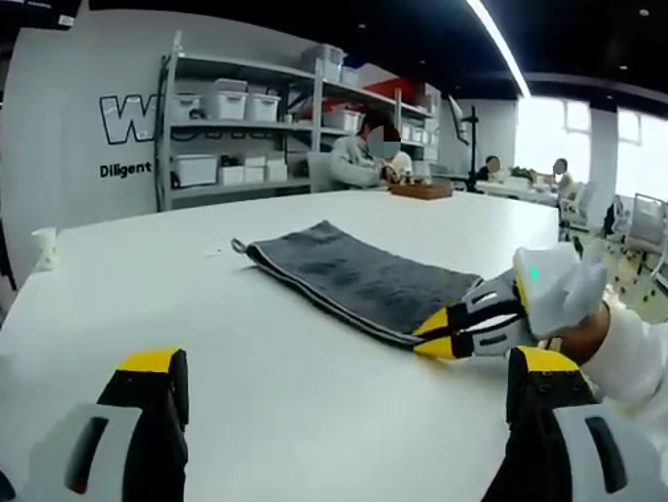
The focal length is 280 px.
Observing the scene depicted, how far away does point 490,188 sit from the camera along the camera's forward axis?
2.898m

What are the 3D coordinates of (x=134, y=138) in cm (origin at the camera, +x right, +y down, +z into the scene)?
(-184.8, -97.9, 192.9)

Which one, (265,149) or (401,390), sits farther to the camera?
(265,149)

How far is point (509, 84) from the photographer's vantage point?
417.9 centimetres

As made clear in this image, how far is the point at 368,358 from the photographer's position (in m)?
0.279

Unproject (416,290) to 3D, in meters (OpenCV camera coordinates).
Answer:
(0.121, 0.060, 0.401)

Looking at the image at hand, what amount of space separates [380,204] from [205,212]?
725 mm

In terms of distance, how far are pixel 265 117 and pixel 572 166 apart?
5844 millimetres

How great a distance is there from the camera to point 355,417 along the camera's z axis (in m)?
0.202

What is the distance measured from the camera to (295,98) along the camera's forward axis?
3.045 meters

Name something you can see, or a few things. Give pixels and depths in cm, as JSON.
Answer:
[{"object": "folded grey towel", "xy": [360, 277], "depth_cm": 43.1}]

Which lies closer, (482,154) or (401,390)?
(401,390)

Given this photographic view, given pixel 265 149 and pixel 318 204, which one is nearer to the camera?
pixel 318 204

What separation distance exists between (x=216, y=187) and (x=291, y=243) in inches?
79.74

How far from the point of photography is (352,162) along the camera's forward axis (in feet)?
5.678

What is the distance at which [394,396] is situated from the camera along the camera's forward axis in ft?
0.736

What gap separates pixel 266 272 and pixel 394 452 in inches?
14.85

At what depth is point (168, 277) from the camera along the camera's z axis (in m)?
0.433
